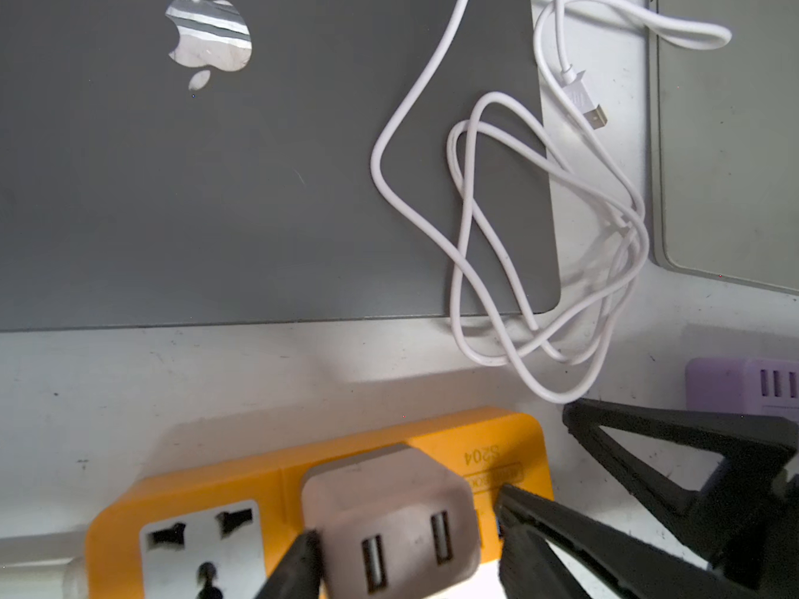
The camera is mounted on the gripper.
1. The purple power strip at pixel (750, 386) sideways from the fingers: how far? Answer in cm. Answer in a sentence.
In the left-right direction, the purple power strip at pixel (750, 386) is displaced from the claw by 17.2 cm to the right.
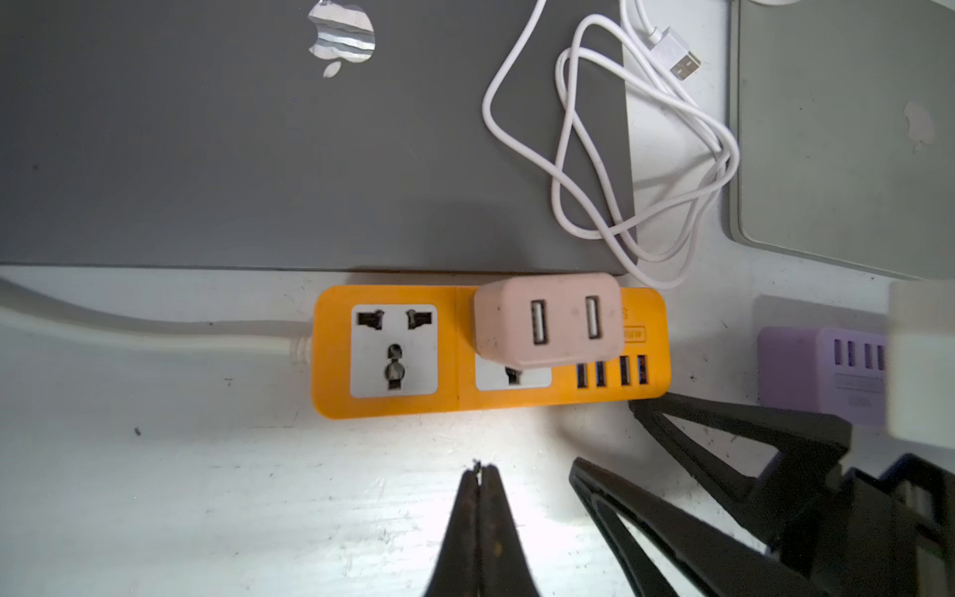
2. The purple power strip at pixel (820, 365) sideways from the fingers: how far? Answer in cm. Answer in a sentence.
In the left-right direction, the purple power strip at pixel (820, 365) is displaced from the claw by 18.2 cm to the right.
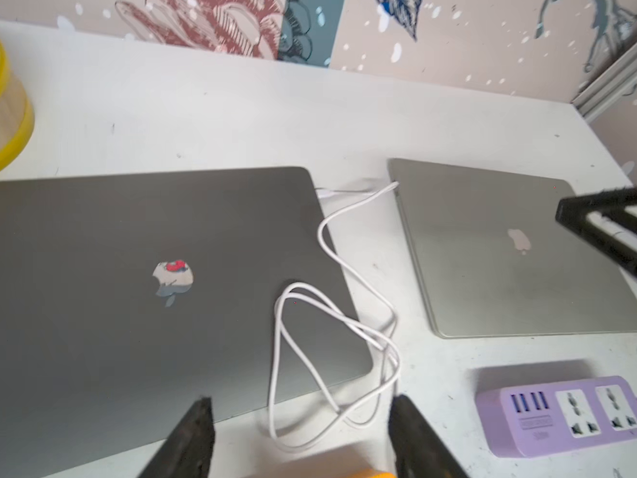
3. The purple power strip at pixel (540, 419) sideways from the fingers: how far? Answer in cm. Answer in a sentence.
In the left-right direction, the purple power strip at pixel (540, 419) is displaced from the claw by 20.4 cm to the right.
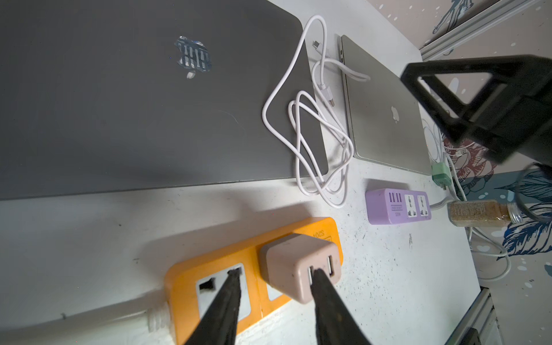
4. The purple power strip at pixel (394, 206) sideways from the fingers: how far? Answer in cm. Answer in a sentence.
In the left-right direction, the purple power strip at pixel (394, 206) is displaced from the claw by 17.5 cm to the right.
